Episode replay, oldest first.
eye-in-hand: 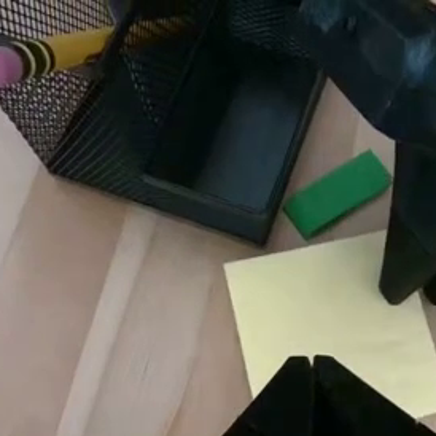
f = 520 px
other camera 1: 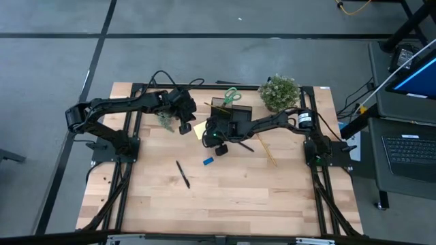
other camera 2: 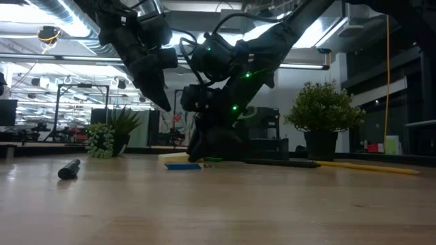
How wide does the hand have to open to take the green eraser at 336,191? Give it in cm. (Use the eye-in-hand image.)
2.1 cm
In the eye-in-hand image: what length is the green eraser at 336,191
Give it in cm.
5.1 cm
